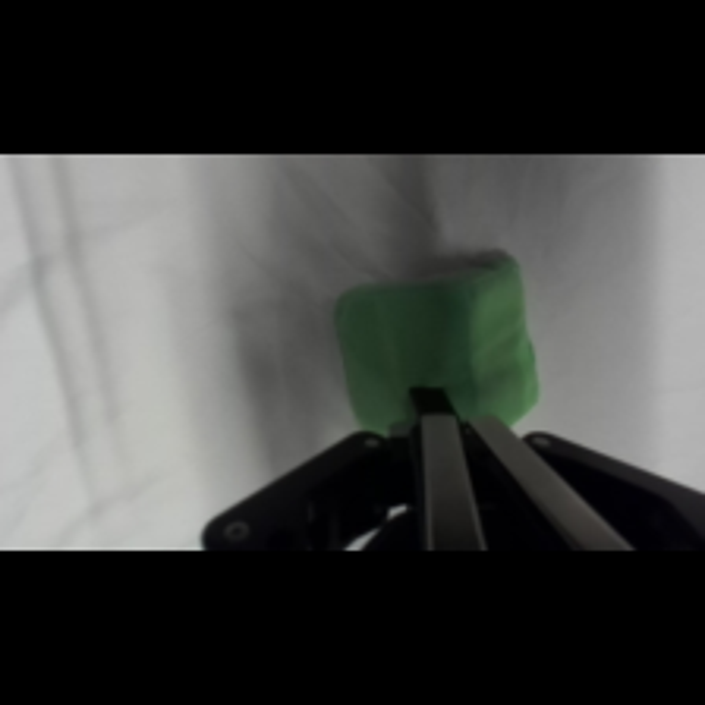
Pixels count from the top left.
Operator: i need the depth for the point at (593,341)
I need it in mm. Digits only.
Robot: 221
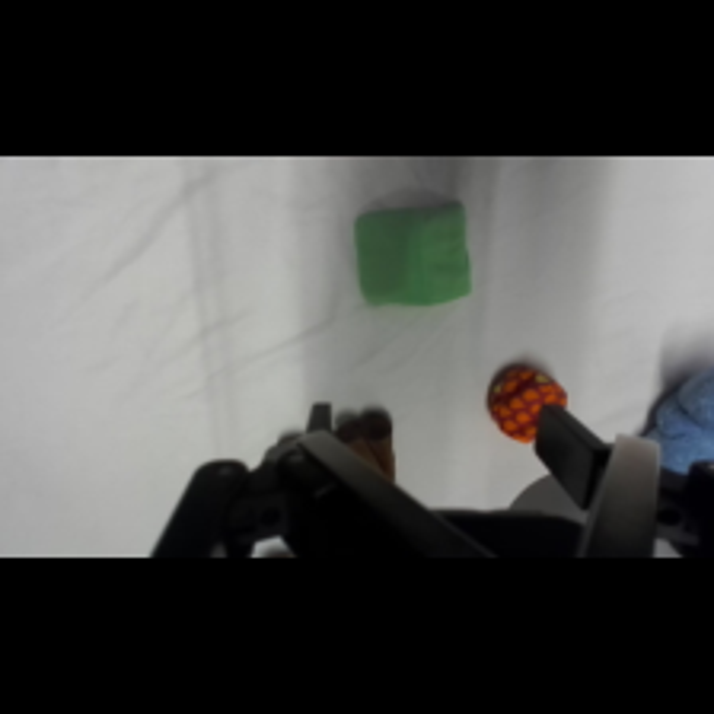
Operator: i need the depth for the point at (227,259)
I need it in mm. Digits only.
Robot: 373
